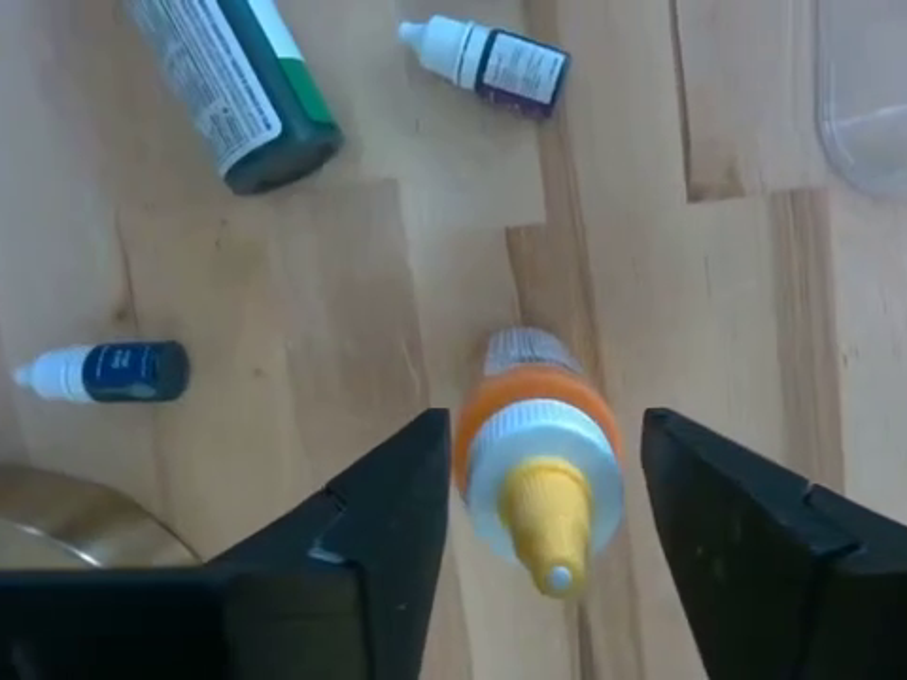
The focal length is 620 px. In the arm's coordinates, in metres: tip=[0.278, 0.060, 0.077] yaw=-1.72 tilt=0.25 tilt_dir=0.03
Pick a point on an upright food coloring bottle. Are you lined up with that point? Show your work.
Upright food coloring bottle: at (533, 444)
Spot straight below the gripper: (561, 443)
Error right in the picture ≈ -0.005 m
Error up in the picture ≈ 0.003 m
Picture right, in the arm's axes = (cos(yaw), sin(yaw)) = (cos(-1.72), sin(-1.72)) = (-0.149, -0.989)
Picture up, in the arm's axes = (-sin(yaw), cos(yaw)) = (0.989, -0.149)
Move = error right × picture right + error up × picture up = -0.005 × (-0.149, -0.989) + 0.003 × (0.989, -0.149) = (0.004, 0.004) m
Goal = tip + move = (0.278, 0.060) + (0.004, 0.004) = (0.282, 0.064) m
Distance to move = √(0.004² + 0.004²) = 0.006 m
Lined up (within 0.02 m)? 0.006 < 0.02, so yes
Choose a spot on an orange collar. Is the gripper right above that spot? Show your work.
Orange collar: at (475, 425)
Spot straight below the gripper: (561, 443)
Error right in the picture ≈ -0.015 m
Error up in the picture ≈ 0.004 m
Picture right, in the arm's axes = (cos(yaw), sin(yaw)) = (cos(-1.72), sin(-1.72)) = (-0.149, -0.989)
Picture up, in the arm's axes = (-sin(yaw), cos(yaw)) = (0.989, -0.149)
Move = error right × picture right + error up × picture up = -0.015 × (-0.149, -0.989) + 0.004 × (0.989, -0.149) = (0.006, 0.014) m
Goal = tip + move = (0.278, 0.060) + (0.006, 0.014) = (0.284, 0.074) m
Distance to move = √(0.006² + 0.014²) = 0.015 m
Lined up (within 0.02 m)? 0.015 < 0.02, so yes
